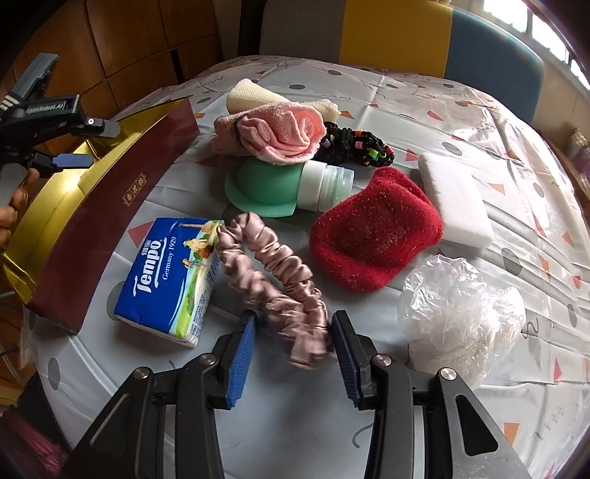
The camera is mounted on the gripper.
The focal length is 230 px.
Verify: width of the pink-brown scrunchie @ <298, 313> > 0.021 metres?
yes
